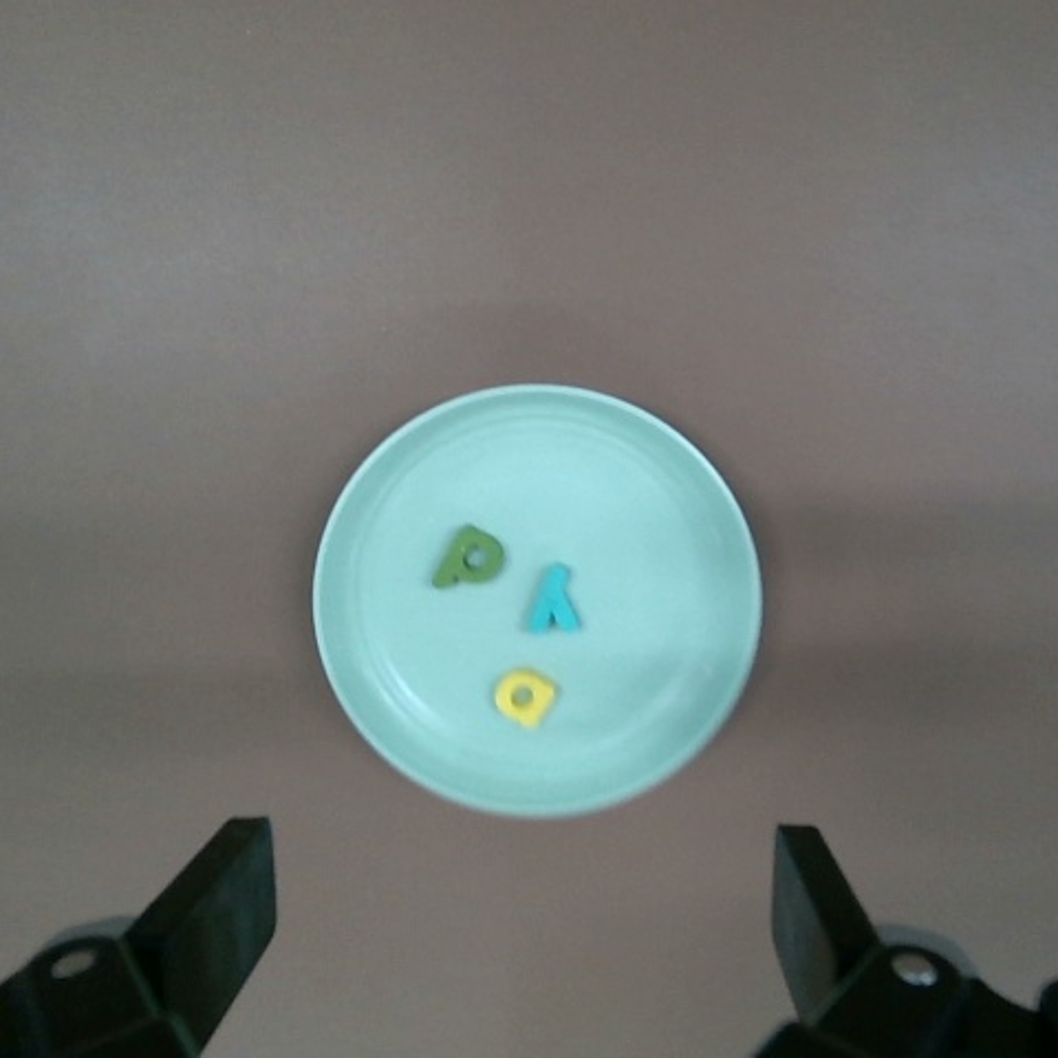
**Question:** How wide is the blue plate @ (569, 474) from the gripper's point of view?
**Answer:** 0.198 meters

